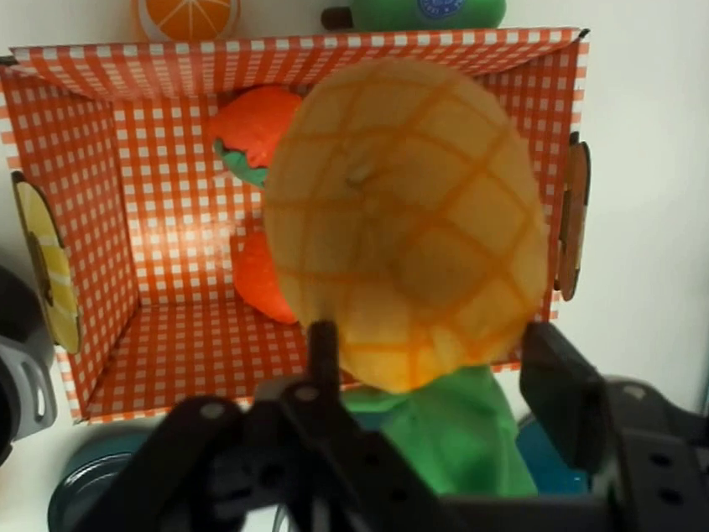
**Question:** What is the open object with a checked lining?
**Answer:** It is an open box that looks like a picnic basket.

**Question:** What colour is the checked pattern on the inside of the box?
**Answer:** The checked pattern is red-orange and white.

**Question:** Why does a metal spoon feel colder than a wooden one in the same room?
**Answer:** Metal conducts heat away from your hand faster than wood does.

**Question:** I need to know if the gingham-lined basket located at column 88, row 169 is closer than 0.5m to the camera.
**Answer:** yes

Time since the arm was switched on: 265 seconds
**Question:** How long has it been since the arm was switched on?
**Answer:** 265 seconds.

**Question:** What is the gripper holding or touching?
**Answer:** A plush pineapple.

**Question:** what is distance of the plush pineapple located at column 409, row 220 to the camera
[metres]
**Answer:** 0.157

**Question:** Which sits closer to the camera, the spot at pixel column 369, row 174 or the spot at pixel column 351, row 492, in this frame?
**Answer:** spot at pixel column 351, row 492

